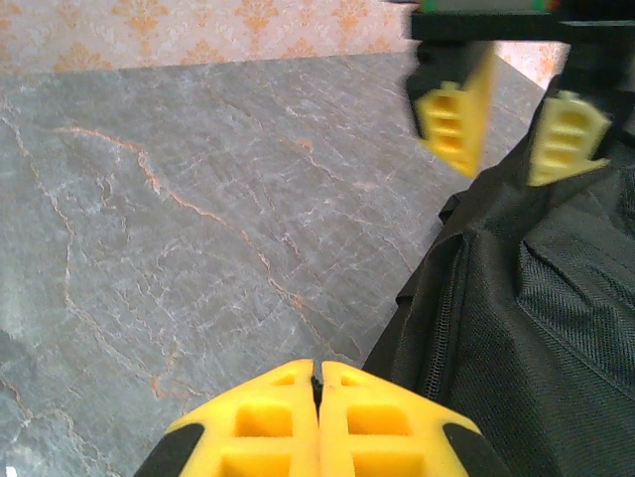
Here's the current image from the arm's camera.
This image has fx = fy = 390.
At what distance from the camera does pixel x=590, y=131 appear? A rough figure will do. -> The camera is 14 centimeters from pixel x=590, y=131.
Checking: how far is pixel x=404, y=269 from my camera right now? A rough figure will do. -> Maybe 31 centimeters.
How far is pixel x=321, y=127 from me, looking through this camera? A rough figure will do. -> Somewhere near 42 centimeters.
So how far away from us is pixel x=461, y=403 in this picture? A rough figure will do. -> It's 14 centimeters away.
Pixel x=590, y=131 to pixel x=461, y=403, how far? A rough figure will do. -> roughly 11 centimeters
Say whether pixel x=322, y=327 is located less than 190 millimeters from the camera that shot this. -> no
